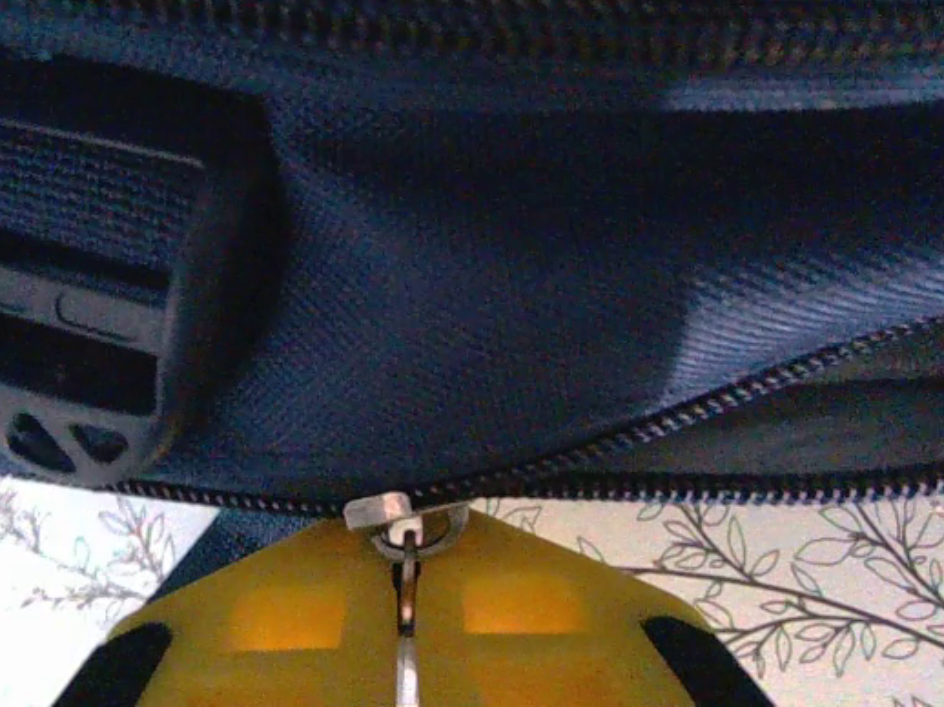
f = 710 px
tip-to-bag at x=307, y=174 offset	left by 0.010 metres, then up by 0.050 metres, then back by 0.001 metres
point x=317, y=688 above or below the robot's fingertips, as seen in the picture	below
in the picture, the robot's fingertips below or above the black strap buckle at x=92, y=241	below
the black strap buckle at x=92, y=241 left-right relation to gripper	left
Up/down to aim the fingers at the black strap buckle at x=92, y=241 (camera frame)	up
